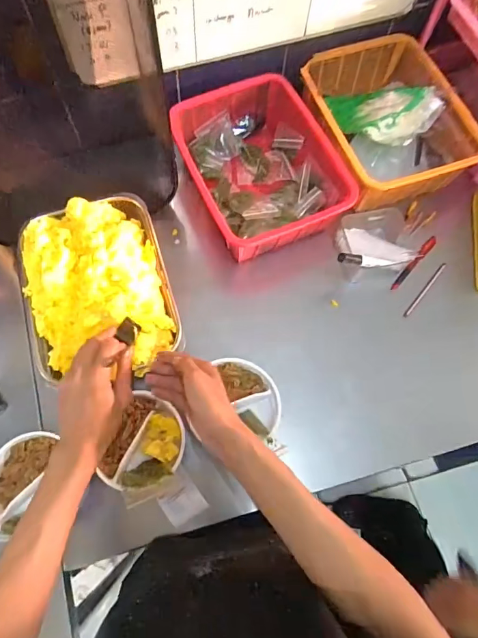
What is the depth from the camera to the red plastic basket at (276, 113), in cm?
73.0
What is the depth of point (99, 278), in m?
0.60
